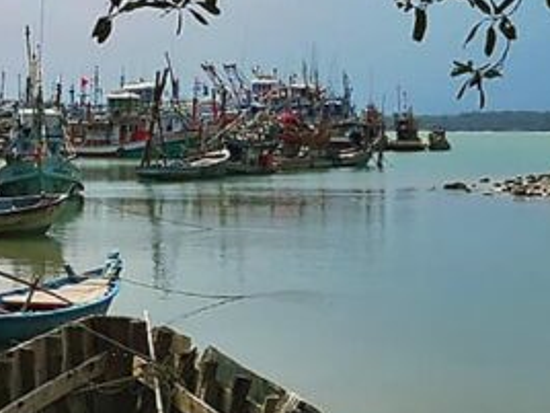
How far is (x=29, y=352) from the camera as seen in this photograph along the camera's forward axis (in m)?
8.30

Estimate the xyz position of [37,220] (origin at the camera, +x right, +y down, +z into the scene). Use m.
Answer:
(-6.02, 0.37, 32.32)

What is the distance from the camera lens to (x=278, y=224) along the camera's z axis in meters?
40.9

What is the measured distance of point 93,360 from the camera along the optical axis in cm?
844

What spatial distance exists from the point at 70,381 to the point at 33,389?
9.6 inches

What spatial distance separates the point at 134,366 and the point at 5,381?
3.05 feet

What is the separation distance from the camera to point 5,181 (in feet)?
124

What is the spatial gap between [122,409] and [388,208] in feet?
132

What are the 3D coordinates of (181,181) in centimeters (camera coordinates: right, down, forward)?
(-437, -115, 5987)

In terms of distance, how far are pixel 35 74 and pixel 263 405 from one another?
3900 cm

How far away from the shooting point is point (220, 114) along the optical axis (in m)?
79.6

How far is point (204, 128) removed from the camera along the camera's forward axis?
75059mm

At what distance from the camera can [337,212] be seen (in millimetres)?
45799

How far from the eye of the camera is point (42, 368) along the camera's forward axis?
8.35 m

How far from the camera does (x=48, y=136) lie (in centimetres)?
4908

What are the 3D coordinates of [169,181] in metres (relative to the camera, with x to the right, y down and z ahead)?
(-4.93, -1.14, 59.57)

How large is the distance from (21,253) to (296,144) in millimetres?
44363
